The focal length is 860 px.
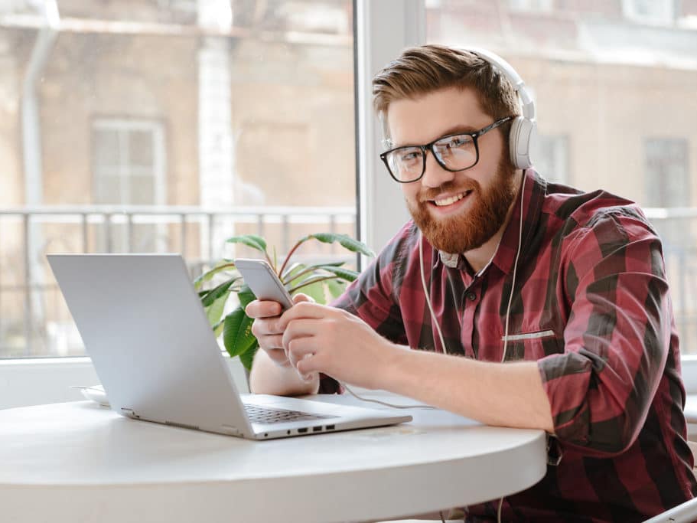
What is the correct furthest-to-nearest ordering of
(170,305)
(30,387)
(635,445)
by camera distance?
(30,387) → (635,445) → (170,305)

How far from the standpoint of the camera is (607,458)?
1295mm

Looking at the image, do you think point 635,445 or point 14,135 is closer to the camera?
point 635,445

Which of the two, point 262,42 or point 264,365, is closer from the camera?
point 264,365

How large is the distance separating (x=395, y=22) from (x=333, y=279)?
2.54 ft

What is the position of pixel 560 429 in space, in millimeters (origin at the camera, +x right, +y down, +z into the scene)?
(257, 203, 1044)

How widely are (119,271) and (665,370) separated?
823mm

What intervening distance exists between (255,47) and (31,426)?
1.61 metres

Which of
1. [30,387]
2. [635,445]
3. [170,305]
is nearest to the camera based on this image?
[170,305]

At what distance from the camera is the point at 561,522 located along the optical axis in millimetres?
1321

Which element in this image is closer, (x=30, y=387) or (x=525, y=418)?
(x=525, y=418)

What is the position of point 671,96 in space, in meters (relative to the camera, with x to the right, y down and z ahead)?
(1.04, -0.53, 2.78)

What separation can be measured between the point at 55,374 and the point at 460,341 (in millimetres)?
1259

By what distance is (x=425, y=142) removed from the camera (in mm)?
1406

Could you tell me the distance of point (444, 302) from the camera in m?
1.57

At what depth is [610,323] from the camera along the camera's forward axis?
3.58 feet

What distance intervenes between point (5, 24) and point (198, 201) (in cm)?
73

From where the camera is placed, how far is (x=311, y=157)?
2.60 m

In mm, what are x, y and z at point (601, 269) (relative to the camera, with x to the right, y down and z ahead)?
(346, 10, 1179)

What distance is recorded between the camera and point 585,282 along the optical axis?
119 centimetres

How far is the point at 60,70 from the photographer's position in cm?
245

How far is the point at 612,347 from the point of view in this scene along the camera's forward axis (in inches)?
41.7

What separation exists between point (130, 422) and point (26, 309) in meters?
1.48
